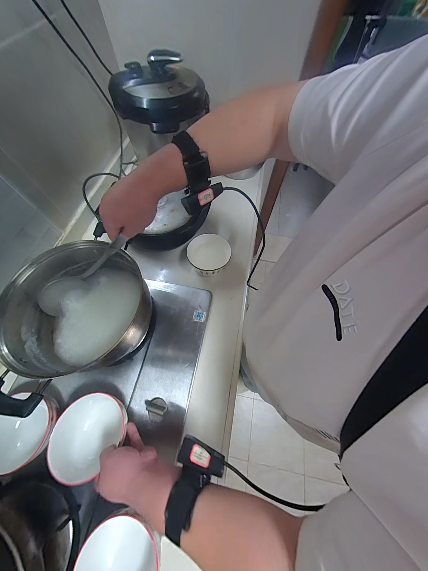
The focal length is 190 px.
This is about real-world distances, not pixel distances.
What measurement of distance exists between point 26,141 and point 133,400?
0.805 meters

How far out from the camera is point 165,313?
0.518m

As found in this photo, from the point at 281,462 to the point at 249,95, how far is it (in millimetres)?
1352

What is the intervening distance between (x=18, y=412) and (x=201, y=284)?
0.422 m

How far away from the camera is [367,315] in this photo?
0.177 meters

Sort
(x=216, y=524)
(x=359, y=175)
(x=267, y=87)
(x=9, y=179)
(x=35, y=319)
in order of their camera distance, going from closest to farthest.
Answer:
(x=359, y=175), (x=216, y=524), (x=267, y=87), (x=35, y=319), (x=9, y=179)

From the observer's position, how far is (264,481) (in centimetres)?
88.2

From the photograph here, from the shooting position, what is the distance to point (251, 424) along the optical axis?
1035 millimetres

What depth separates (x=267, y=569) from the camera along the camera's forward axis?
19.4 centimetres

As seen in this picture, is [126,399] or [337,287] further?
[126,399]

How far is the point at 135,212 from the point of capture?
27.0cm

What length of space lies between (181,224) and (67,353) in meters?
0.404

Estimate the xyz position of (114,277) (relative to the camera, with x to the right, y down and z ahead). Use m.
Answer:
(-0.243, -0.020, 0.458)

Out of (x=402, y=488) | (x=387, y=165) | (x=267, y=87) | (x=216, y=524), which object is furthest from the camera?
(x=267, y=87)

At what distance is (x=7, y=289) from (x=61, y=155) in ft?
1.863

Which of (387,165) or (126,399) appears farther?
(126,399)

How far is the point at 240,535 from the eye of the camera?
0.217 m

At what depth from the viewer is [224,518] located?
0.756 ft

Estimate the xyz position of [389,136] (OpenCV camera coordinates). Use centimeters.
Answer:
(16.7, -14.1, 17.8)

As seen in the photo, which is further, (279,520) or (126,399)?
(126,399)

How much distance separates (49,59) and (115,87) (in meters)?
0.167

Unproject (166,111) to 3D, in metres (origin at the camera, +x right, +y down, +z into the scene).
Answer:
(-0.125, -0.459, 0.494)

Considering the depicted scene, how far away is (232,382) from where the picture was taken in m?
0.462
